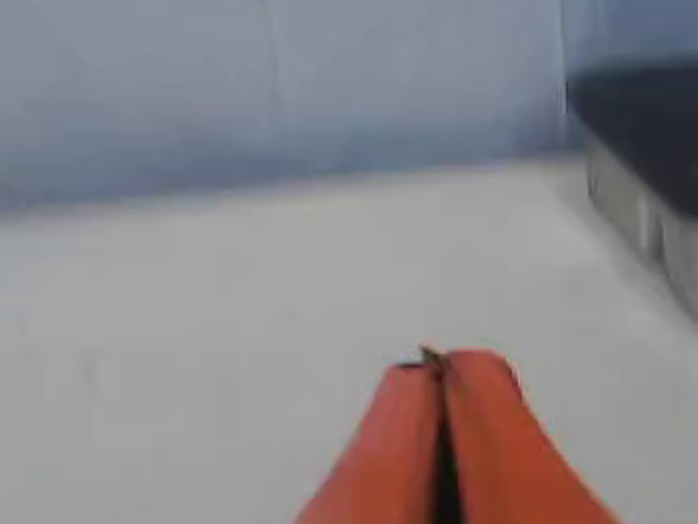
<question>How far back from the lens is point [649, 349]?
Options: 231 mm | 497 mm | 1068 mm</question>
<answer>497 mm</answer>
<question>Not the pixel distance, the real one: how far is point [521, 109] from point [9, 479]?
Options: 676 mm | 447 mm</question>
<answer>447 mm</answer>
<question>what depth is point [9, 479] at
Options: 453 mm | 307 mm</question>
<answer>453 mm</answer>
<question>is point [521, 109] closer than 500 mm to the camera
Options: No | Yes</question>
<answer>No</answer>
<question>Under 1000 mm from the camera, point [243, 39]?
Options: No | Yes</question>
<answer>Yes</answer>
<question>which is deeper point [119, 387] or point [637, 123]
Options: point [637, 123] | point [119, 387]</question>
<answer>point [637, 123]</answer>
<question>Need depth of point [125, 9] from the camera.
Options: 168 mm | 1366 mm | 338 mm | 680 mm</question>
<answer>680 mm</answer>
